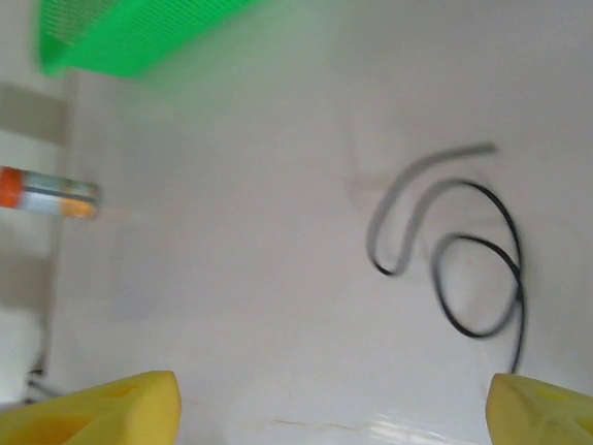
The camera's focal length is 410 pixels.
How much must you move, and which ways, to put your fingers on the green basket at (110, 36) in m? Leave out the unit. Positive means right and down and forward.
=> -0.218, -0.080, 0.373
